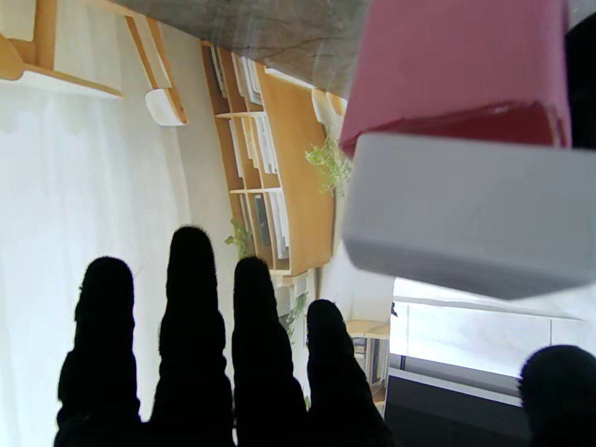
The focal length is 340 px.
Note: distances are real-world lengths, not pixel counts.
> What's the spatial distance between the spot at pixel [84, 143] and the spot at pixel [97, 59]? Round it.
~10 cm
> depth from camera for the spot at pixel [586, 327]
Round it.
~154 cm
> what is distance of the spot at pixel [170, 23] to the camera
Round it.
~44 cm
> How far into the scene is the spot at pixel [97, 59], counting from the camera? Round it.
~36 cm
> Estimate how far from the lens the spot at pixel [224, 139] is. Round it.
~48 cm
